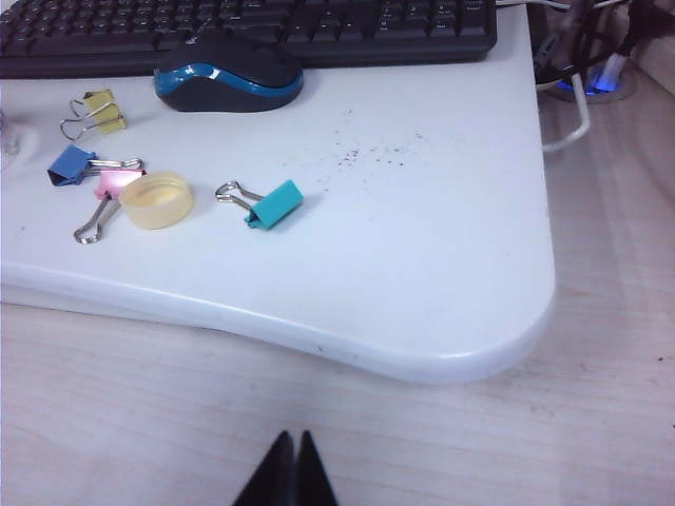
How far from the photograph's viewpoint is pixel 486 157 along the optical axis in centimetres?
25.0

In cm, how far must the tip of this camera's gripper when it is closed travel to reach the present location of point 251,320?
10.2

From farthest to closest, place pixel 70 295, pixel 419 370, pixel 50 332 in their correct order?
1. pixel 50 332
2. pixel 70 295
3. pixel 419 370

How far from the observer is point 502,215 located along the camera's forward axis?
217 mm

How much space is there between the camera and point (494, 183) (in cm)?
23.4

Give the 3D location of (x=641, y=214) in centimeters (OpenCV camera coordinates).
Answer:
(18.0, -2.2, 29.1)

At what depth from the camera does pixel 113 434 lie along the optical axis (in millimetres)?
222

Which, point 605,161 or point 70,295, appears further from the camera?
point 605,161

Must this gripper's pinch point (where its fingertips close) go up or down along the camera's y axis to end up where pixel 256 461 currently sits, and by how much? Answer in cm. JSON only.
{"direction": "down", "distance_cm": 5.3}

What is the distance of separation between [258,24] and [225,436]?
11.55 inches

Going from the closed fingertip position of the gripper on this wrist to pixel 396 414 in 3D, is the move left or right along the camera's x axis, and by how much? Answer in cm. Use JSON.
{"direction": "right", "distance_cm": 3.2}

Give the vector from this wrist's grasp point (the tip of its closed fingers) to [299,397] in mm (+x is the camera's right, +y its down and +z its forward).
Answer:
(-12, 32, 129)

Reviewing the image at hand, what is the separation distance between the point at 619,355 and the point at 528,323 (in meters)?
0.08

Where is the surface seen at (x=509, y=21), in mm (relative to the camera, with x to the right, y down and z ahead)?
(129, -178, 374)

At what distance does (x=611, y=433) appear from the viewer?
0.20m

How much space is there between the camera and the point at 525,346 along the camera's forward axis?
0.17 meters

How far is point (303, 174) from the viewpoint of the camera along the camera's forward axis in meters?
0.26

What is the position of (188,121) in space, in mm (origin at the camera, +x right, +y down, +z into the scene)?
(-101, -84, 312)

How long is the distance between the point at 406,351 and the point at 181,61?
0.24 meters

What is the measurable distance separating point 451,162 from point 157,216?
0.15 metres

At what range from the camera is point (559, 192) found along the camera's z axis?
31.3 cm

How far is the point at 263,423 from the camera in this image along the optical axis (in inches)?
8.58

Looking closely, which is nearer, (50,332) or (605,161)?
(50,332)

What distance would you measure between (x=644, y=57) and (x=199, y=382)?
421 millimetres

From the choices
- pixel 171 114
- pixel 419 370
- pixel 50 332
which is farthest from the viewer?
pixel 171 114

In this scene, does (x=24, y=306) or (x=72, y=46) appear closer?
(x=24, y=306)

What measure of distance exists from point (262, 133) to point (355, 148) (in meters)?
0.06
